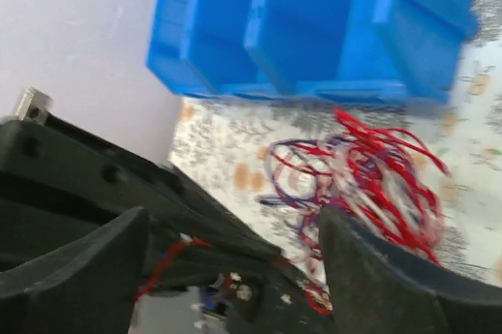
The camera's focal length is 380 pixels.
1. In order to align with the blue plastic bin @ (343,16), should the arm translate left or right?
Right, judging by the image.
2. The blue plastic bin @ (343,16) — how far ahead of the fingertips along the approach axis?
About 29.9 cm, forward only.
